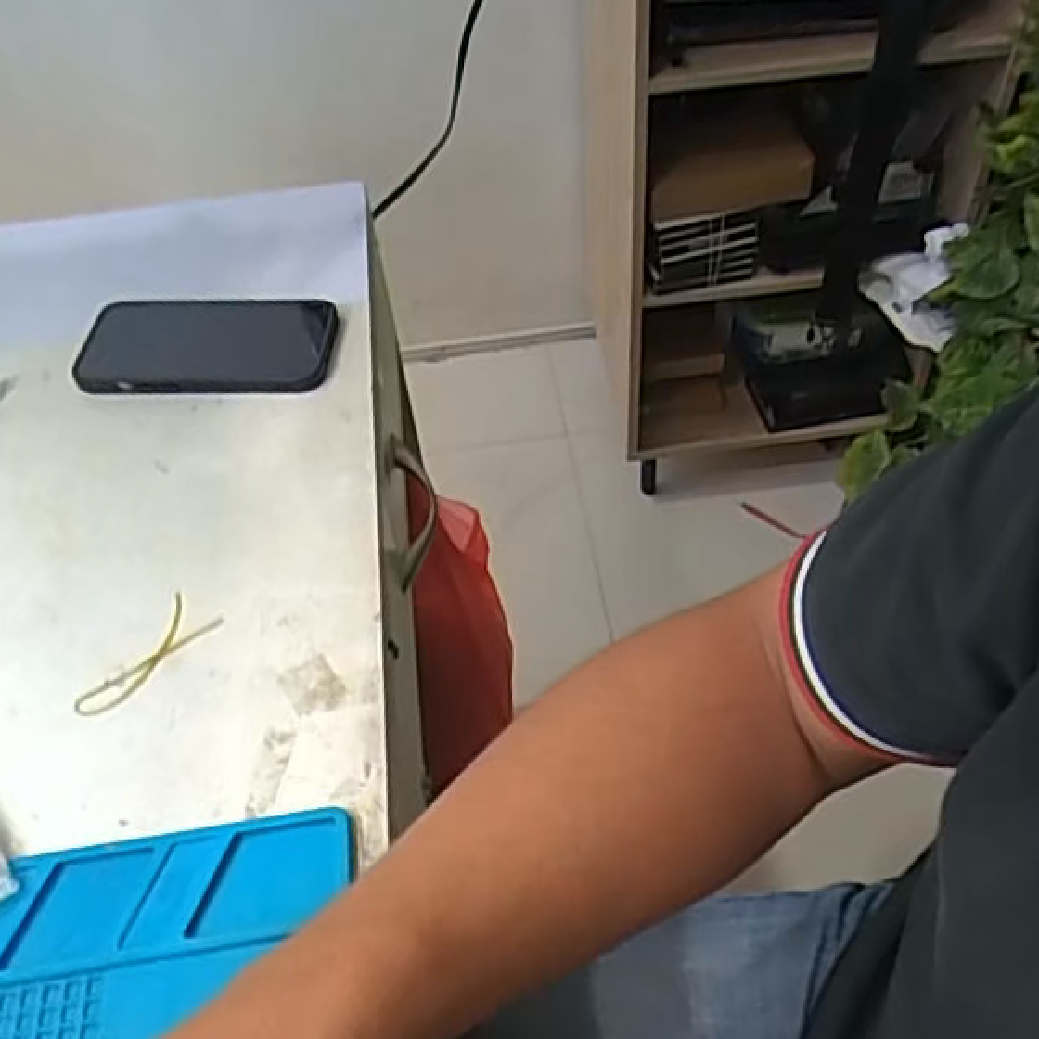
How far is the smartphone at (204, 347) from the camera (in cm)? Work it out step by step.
Edges: (82, 346), (335, 346)
Physical size across the view ~ 15.6 cm
Size in the image = 335 - 82 = 253 px
Focal length ~ 1040 px
Depth = focal length * physical size / size in the image = 1040 * 15.6 / 253 = 64.1 cm
